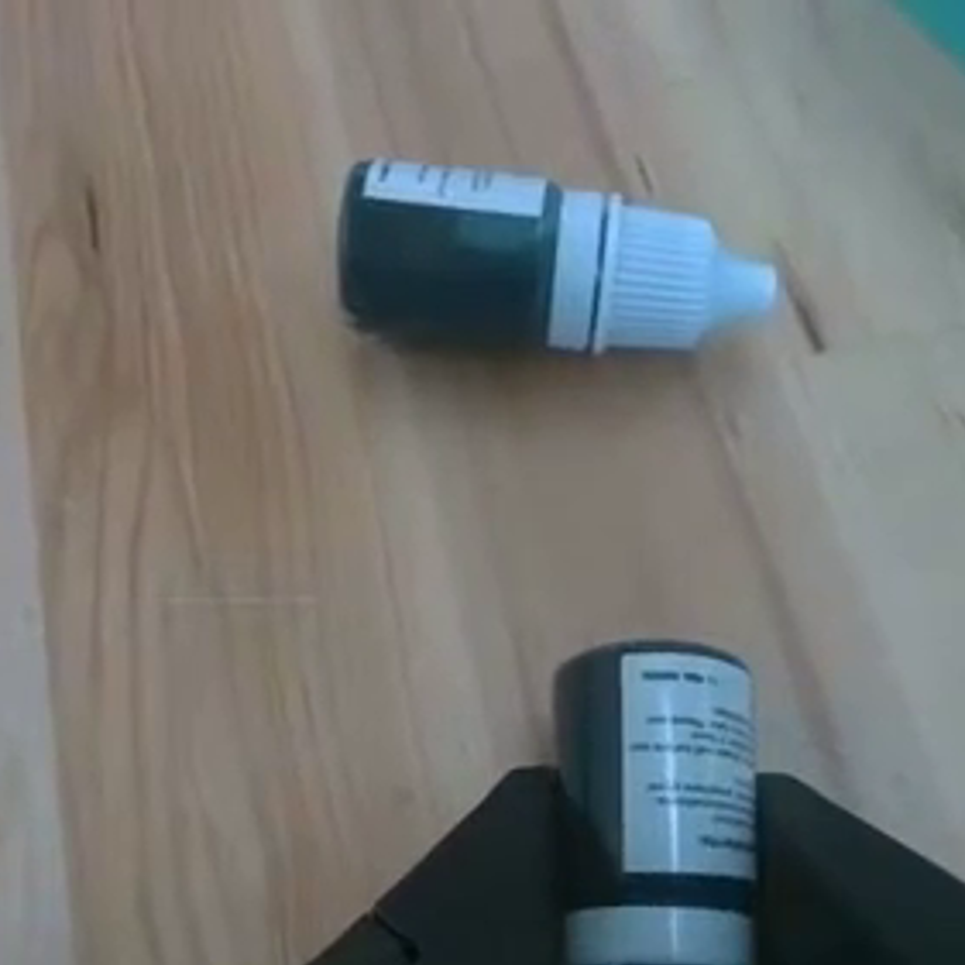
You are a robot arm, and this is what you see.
> Estimate the camera's range to the white cap seen at 650,279. Use m. Roughly is fine. Just the number.
0.12
